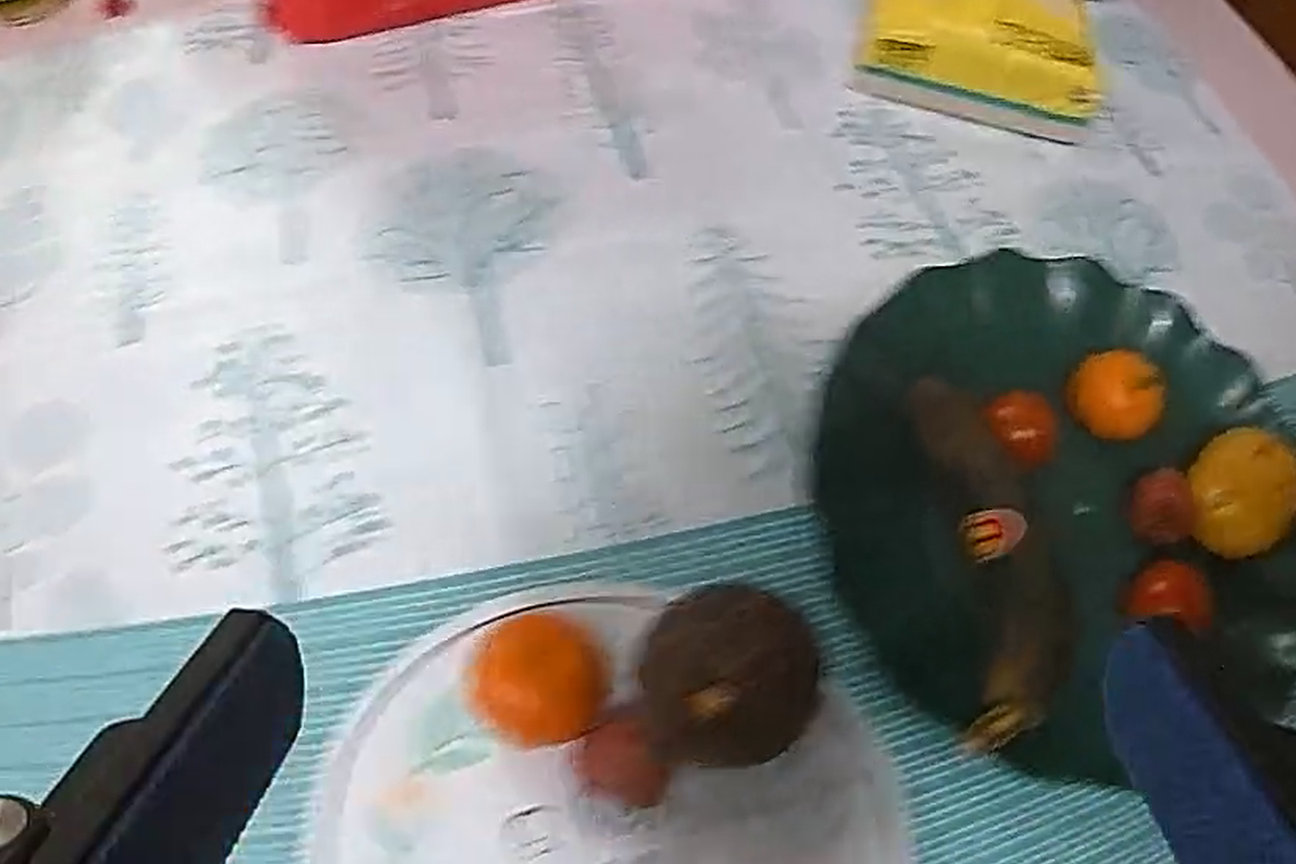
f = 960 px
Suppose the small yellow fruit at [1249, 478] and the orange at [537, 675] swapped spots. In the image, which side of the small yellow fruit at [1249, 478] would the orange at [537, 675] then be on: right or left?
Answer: Right
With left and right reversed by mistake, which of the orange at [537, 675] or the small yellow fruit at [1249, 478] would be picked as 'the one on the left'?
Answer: The small yellow fruit
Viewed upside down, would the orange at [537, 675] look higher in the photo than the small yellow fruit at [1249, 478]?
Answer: Yes
